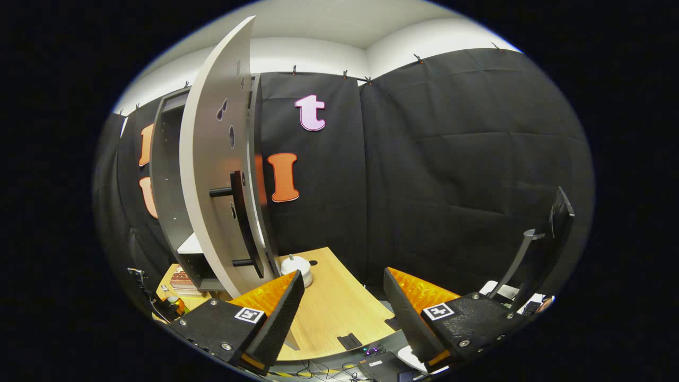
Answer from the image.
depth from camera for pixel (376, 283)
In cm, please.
About 48.2 cm from the camera.
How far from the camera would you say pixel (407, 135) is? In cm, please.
Looks like 32.8 cm.
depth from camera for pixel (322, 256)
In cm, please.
Around 38.6 cm.
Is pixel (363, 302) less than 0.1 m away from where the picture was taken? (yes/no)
No.
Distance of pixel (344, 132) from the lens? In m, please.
It's 0.415 m away.
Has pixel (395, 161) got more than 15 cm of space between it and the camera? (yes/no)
Yes.
